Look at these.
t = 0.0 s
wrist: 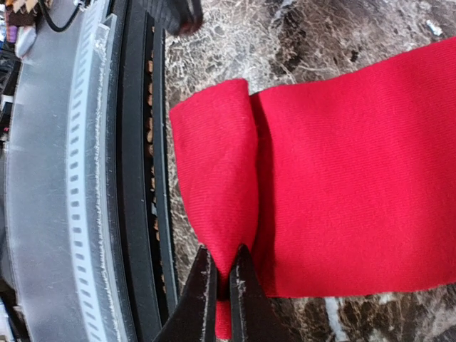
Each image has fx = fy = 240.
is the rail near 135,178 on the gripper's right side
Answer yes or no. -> no
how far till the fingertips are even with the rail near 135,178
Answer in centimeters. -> 6.2 cm from the fingertips.
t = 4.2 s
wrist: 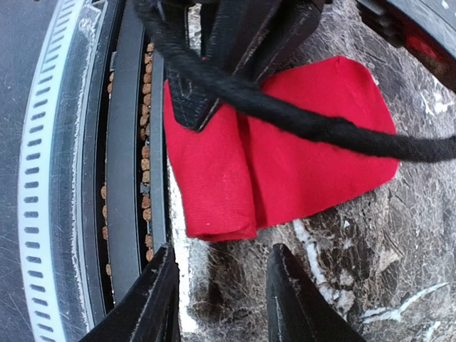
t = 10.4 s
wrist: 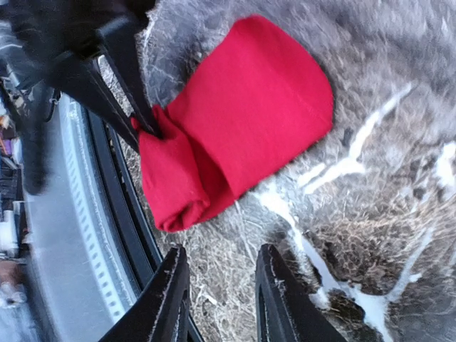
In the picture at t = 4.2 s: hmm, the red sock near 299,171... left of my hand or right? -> right
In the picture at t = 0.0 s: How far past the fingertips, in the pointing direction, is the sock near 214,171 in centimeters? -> Around 1.7 cm to go.
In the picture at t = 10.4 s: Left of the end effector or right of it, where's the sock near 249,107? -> The sock near 249,107? right.
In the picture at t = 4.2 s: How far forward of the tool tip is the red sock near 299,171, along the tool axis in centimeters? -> Around 5.2 cm to go.
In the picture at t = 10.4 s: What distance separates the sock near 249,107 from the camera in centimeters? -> I'd estimate 12.0 cm.
